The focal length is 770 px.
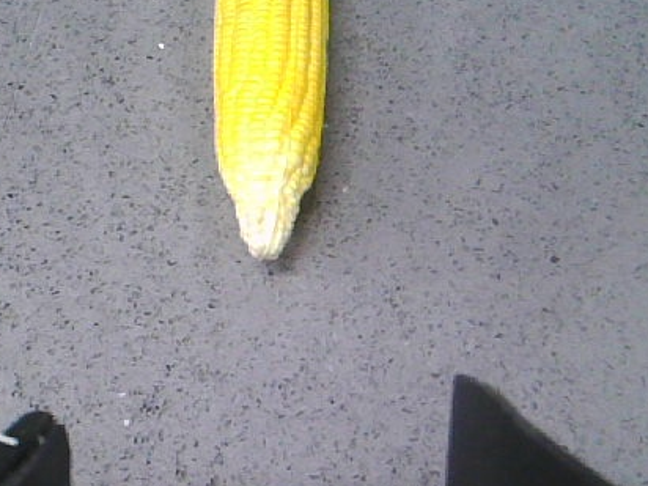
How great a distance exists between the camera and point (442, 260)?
0.317 meters

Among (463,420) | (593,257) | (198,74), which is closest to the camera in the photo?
(463,420)

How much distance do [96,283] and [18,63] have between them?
0.131 m

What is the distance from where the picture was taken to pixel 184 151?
0.339 metres

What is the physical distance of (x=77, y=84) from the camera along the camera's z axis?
1.167 ft

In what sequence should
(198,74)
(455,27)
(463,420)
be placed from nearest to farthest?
(463,420) → (198,74) → (455,27)

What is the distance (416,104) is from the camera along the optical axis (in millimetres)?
363

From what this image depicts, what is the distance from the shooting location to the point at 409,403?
0.283m

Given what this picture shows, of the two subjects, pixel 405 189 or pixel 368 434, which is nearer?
pixel 368 434

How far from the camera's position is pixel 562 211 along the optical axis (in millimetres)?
335

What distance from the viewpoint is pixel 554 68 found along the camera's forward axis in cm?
38.1

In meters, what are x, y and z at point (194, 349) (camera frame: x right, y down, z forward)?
(-0.049, 0.040, 0.287)

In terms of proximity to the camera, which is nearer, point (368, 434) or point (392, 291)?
point (368, 434)

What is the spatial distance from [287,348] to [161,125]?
0.124 m

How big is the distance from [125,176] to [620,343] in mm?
208

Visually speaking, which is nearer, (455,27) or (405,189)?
(405,189)

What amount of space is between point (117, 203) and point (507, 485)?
0.830ft

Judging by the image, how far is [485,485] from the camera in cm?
10.4

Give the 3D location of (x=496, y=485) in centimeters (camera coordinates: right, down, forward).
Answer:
(2.2, 3.1, 10.1)

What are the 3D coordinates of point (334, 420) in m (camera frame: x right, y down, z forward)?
(0.004, 0.063, 0.277)

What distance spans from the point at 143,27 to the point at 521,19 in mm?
187

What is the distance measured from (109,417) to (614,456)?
0.577 ft

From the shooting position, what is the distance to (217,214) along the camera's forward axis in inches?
12.67
